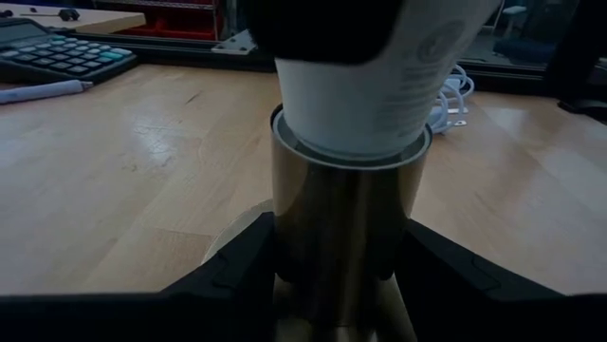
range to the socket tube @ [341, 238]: 3.0 in
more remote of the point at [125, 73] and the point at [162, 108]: The point at [125, 73]
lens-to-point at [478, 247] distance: 6.1 in
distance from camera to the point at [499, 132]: 10.9 in
